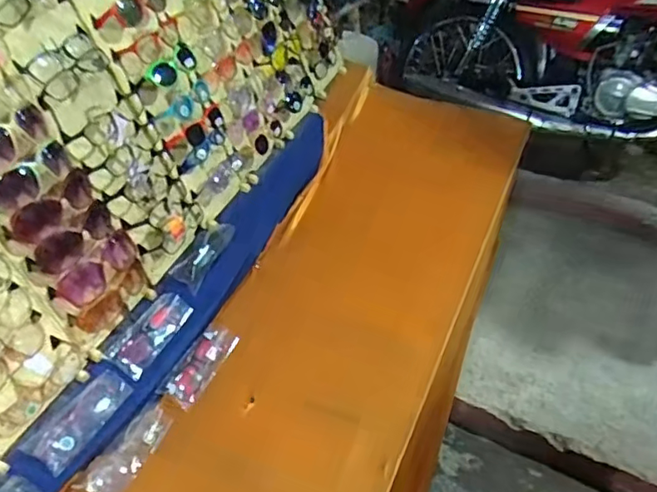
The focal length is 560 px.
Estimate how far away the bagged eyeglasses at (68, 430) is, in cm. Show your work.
Endpoints: (38, 460), (121, 377)
True size: about 17.1 cm
Apparent size = sqrt((121 - 38)^2 + (460 - 377)^2) = 117 px
Depth = focal length * true size / apparent size = 560 * 17.1 / 117 = 81.8 cm
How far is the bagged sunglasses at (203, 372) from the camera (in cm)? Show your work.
Endpoints: (226, 329), (171, 402)
True size: about 15.1 cm
Apparent size = sqrt((226 - 171)^2 + (402 - 329)^2) = 91 px
Depth = focal length * true size / apparent size = 560 * 15.1 / 91 = 92.9 cm
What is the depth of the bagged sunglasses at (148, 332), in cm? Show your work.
Endpoints: (178, 294), (118, 368)
True size: about 15.7 cm
Apparent size = sqrt((178 - 118)^2 + (368 - 294)^2) = 95 px
Depth = focal length * true size / apparent size = 560 * 15.7 / 95 = 92.5 cm
